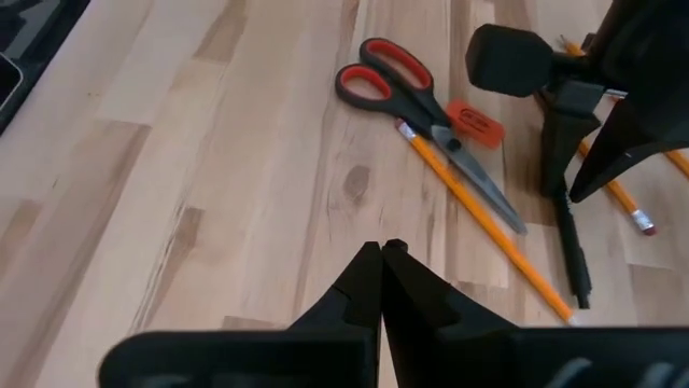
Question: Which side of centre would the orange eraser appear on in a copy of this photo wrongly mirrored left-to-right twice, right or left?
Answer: right

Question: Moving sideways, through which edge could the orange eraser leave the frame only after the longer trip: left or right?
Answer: left

